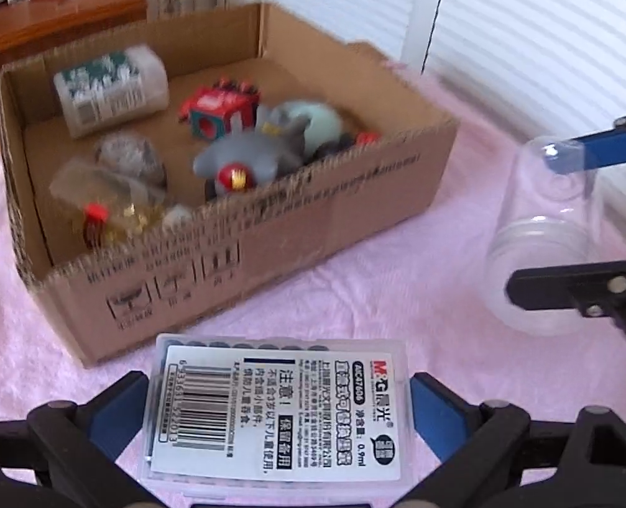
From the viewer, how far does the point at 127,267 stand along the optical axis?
184 millimetres

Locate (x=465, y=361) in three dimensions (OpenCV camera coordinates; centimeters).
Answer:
(8.7, 6.0, 24.8)

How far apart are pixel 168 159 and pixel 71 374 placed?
0.160 m

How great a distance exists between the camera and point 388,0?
0.720 metres

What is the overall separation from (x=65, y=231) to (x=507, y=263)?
244 mm

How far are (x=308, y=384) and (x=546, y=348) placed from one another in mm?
188

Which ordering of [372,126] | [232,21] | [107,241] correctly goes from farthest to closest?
1. [232,21]
2. [372,126]
3. [107,241]

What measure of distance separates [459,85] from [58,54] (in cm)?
55.3

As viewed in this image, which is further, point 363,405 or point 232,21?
point 232,21

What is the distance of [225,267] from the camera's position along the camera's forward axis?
0.740 ft

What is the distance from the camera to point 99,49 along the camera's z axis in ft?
1.075

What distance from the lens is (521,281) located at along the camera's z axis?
0.159 meters

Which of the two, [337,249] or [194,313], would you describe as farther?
[337,249]

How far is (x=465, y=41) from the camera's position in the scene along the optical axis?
1.974 feet

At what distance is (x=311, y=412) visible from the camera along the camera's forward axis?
0.451ft

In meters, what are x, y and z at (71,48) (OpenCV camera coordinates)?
(-0.193, -0.170, 0.312)

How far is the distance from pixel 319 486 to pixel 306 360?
4.1 cm

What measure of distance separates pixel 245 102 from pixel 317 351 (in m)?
0.214

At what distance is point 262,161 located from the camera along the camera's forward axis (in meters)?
0.238

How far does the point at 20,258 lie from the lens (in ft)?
0.547

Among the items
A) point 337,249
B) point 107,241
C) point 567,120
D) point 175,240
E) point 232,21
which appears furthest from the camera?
point 567,120

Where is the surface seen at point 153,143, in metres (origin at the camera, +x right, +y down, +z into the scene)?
(-0.115, -0.081, 0.318)
